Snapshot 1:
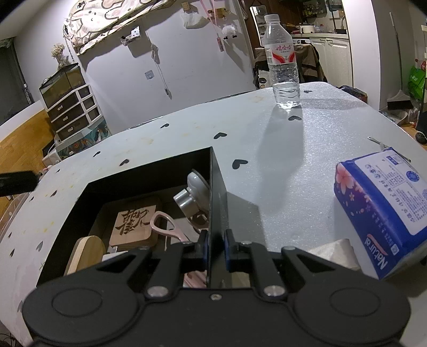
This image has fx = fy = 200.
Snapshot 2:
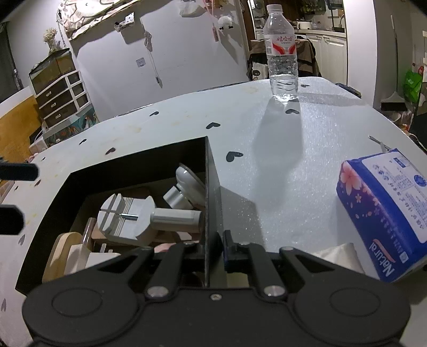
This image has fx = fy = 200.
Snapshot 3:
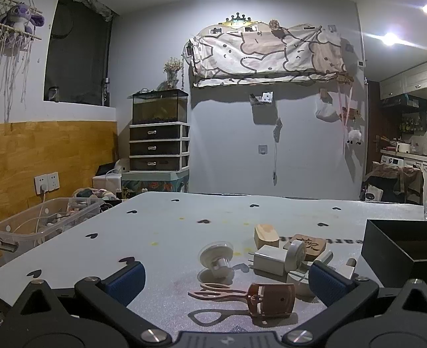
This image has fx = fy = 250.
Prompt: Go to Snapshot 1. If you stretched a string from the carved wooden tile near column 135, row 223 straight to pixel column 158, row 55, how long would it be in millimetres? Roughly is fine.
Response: around 1201 mm

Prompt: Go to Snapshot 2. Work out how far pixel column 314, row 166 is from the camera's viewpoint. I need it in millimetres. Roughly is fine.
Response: around 227 mm

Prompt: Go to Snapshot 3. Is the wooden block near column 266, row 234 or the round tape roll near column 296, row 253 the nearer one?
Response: the round tape roll

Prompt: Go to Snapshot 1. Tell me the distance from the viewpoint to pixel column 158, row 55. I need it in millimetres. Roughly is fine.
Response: around 1017 mm

